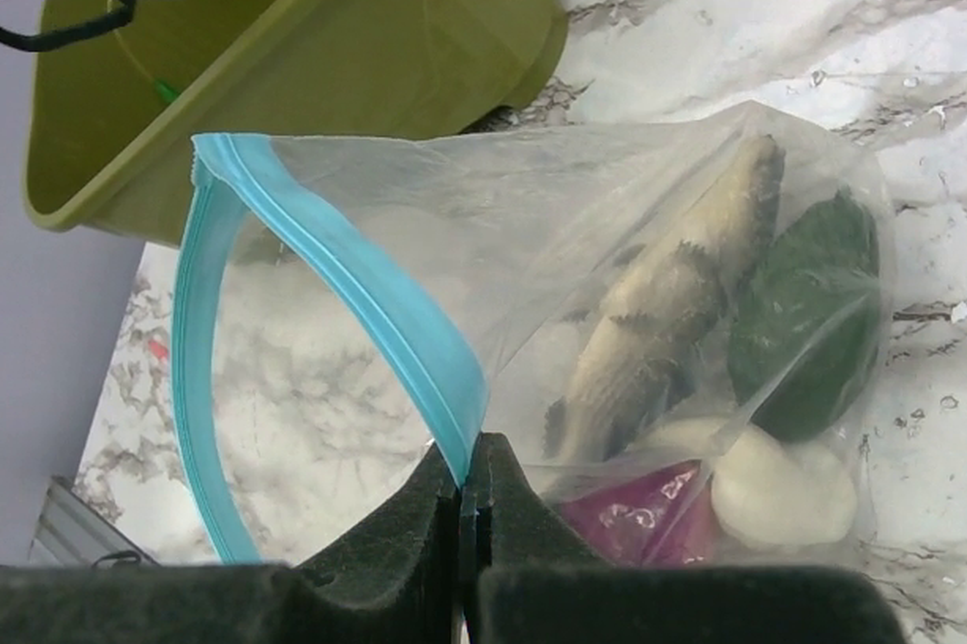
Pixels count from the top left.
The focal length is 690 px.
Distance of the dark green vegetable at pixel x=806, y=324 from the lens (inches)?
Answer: Estimated at 10.7 in.
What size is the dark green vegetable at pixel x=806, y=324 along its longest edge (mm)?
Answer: It's 99 mm long.
